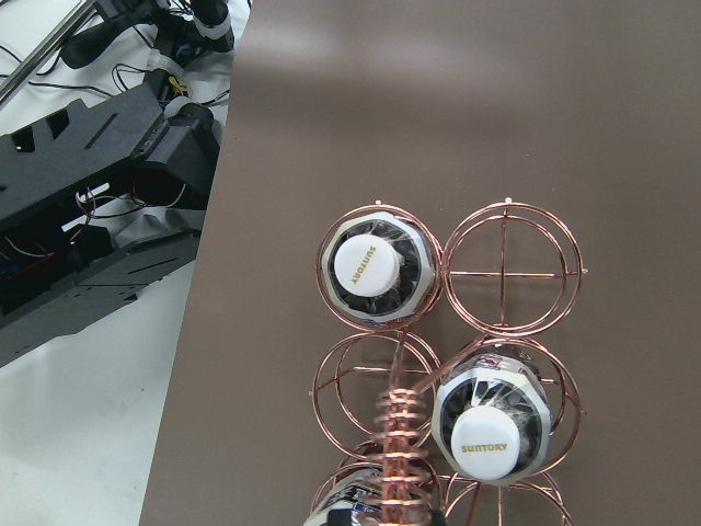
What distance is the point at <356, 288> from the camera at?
Approx. 26.4 centimetres.

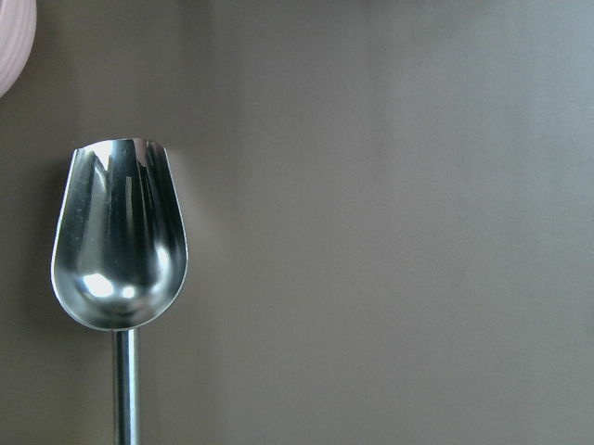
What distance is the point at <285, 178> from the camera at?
Approx. 35.8 centimetres.

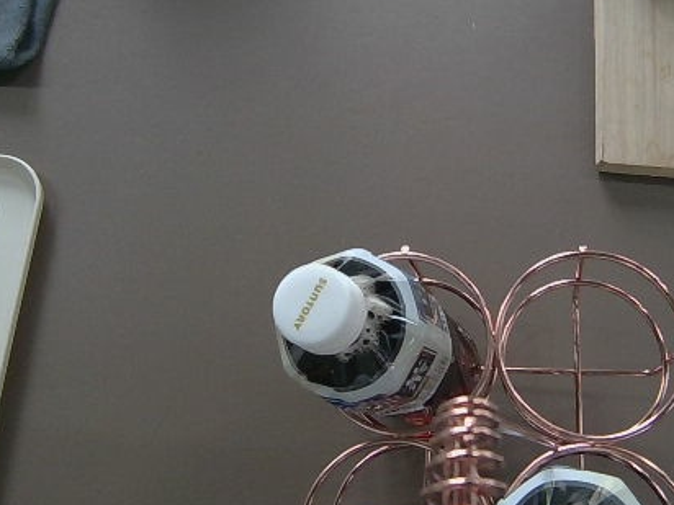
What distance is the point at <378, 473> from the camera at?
Approx. 46.2 centimetres.

